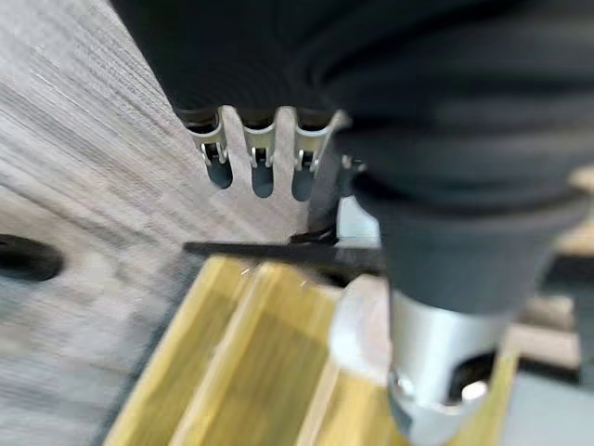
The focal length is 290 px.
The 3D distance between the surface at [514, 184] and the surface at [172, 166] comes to sixty-four centimetres.
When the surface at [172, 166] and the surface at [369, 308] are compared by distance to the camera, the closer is the surface at [369, 308].
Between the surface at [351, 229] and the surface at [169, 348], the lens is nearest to the surface at [169, 348].
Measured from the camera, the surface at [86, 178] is fifty-one centimetres away.
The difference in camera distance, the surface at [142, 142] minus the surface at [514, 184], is fifty-one centimetres.
